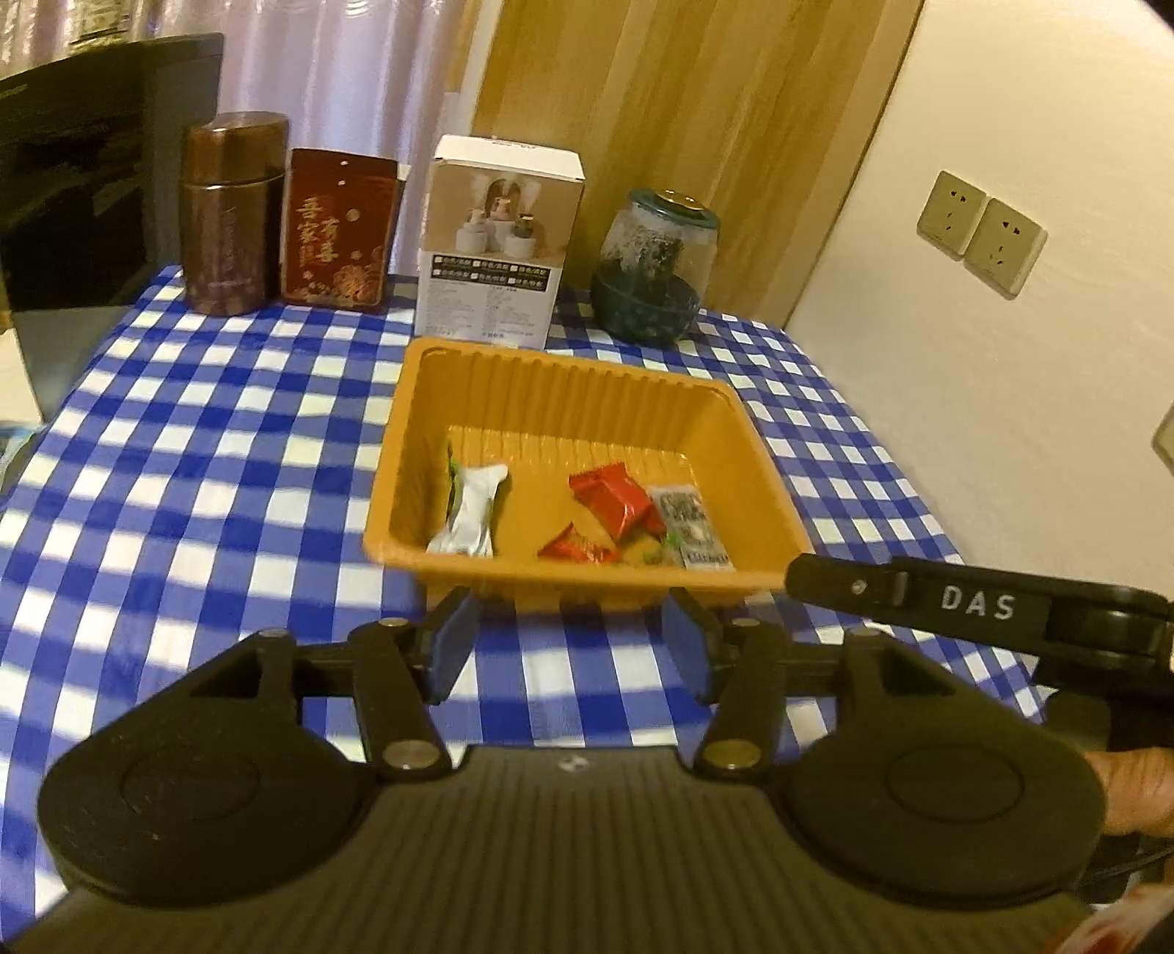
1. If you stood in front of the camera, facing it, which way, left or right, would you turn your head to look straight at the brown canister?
right
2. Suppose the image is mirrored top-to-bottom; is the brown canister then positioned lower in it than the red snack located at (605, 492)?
yes
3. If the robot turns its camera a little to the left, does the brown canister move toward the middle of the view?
yes
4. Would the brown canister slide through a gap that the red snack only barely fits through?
no
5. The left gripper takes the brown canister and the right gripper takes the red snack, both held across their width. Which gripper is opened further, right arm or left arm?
left arm
